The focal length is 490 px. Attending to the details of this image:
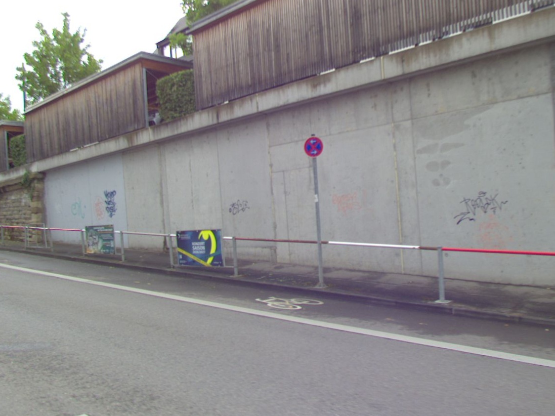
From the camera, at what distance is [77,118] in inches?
792

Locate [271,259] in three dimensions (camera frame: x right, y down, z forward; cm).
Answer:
(-16, 133, 1305)

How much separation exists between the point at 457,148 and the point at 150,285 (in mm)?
7106

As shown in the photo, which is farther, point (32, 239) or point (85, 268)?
point (32, 239)

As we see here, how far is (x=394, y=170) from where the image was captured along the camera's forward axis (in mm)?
10456

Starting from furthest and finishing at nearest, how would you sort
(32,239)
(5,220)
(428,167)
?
(5,220)
(32,239)
(428,167)

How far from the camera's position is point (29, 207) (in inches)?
910

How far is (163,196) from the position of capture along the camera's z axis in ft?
53.6

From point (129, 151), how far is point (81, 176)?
3.91m

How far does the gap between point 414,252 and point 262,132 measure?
5158mm

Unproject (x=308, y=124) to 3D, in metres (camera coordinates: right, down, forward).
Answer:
(0.75, -1.98, 11.98)

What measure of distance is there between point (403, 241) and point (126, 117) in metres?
11.4

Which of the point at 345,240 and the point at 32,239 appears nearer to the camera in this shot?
the point at 345,240

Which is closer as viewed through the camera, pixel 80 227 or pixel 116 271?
pixel 116 271

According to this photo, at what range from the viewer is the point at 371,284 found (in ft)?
31.5

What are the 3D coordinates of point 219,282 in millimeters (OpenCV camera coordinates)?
(-1305, 1658, 11243)

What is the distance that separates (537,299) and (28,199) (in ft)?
72.0

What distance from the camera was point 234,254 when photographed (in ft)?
46.0

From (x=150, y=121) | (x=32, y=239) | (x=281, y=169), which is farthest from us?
(x=32, y=239)

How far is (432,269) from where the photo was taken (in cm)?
996

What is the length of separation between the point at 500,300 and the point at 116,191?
14.3 metres

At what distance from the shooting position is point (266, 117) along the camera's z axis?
1290 cm

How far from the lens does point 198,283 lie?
11.3m
